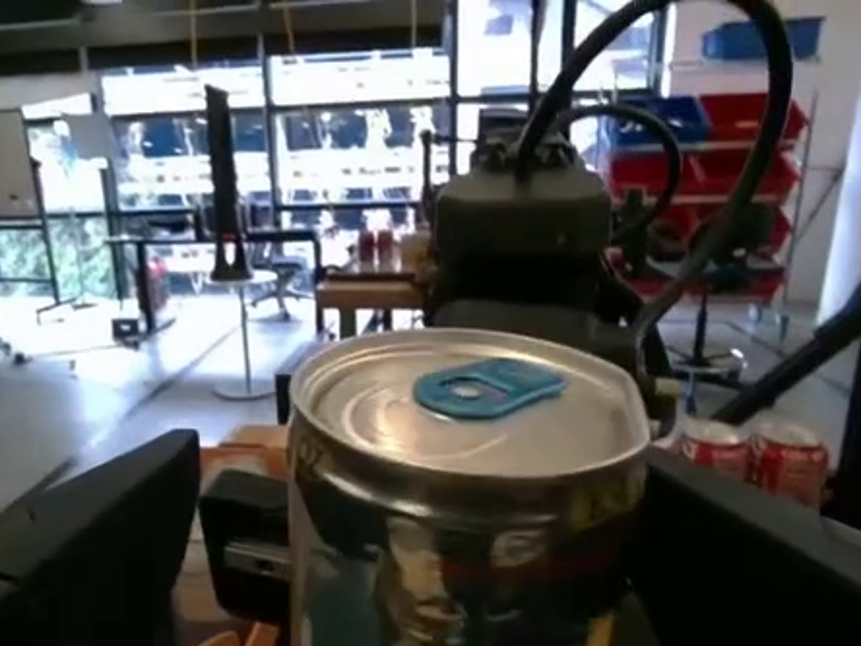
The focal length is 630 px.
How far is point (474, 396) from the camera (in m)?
0.09
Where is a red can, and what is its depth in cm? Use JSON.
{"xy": [790, 468], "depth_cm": 56.2}
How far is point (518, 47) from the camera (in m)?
4.29
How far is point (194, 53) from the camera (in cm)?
482.4
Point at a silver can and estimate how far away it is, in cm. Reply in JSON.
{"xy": [462, 505], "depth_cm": 7.4}
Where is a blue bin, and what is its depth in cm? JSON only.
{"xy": [730, 41], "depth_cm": 398.7}
